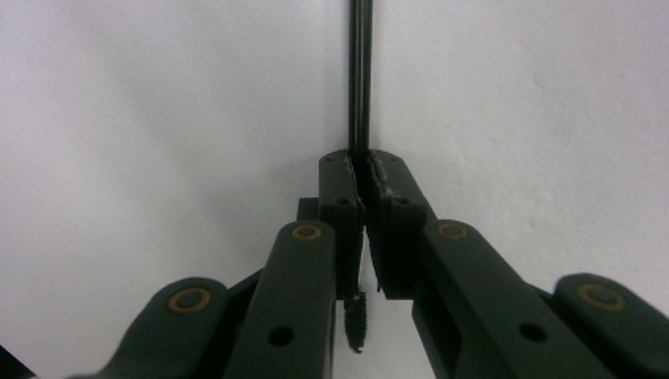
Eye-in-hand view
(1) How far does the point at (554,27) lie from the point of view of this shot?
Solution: About 0.089 m
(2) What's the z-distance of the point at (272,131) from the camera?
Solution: About 0.100 m
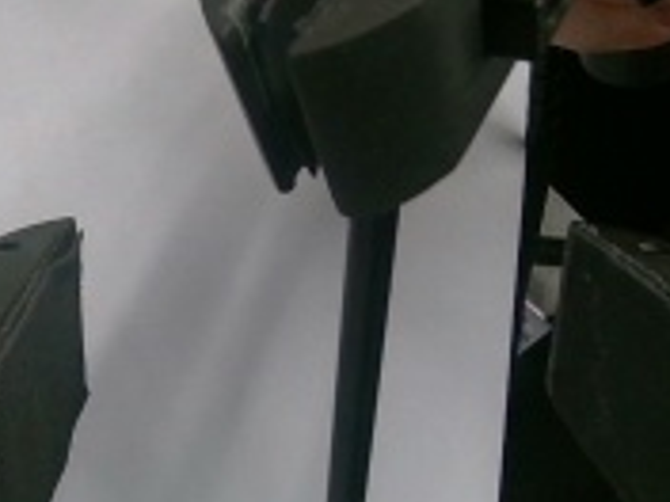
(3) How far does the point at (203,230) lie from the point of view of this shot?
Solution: About 0.202 m
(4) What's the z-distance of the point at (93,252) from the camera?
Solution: About 0.177 m
